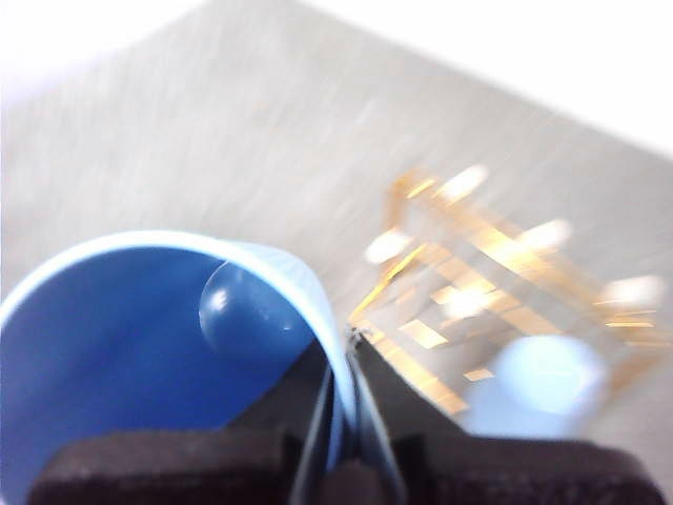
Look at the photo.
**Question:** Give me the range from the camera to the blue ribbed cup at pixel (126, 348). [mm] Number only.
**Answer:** 152

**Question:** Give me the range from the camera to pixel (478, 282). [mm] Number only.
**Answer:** 534

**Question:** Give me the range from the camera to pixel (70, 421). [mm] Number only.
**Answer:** 128

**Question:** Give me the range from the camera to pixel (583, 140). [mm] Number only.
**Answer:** 651

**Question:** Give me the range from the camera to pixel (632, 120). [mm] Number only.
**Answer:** 656

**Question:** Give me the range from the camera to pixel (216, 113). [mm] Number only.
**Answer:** 703

